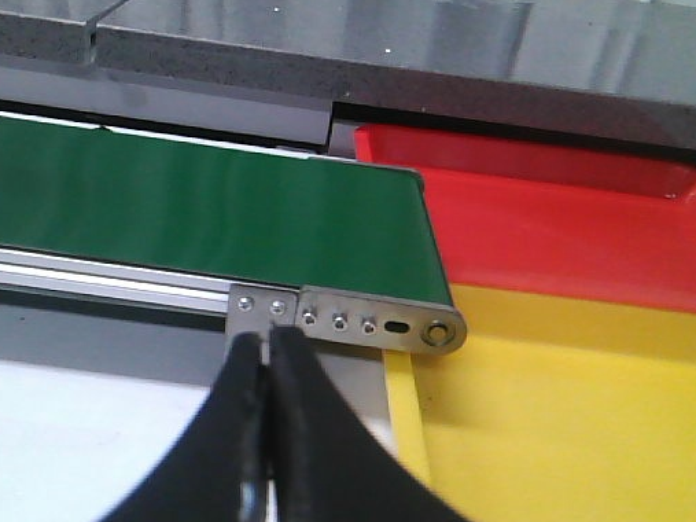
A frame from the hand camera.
in-hand camera vertical offset from the gripper's centerline to the yellow tray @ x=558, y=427 (mm)	down 163
axial distance tip to the yellow tray (mm)	191
the green conveyor belt along-axis distance ahead of gripper (mm)	259
hand lateral shift for the green conveyor belt (mm)	left 96
the yellow tray sideways distance from gripper (mm)	right 148
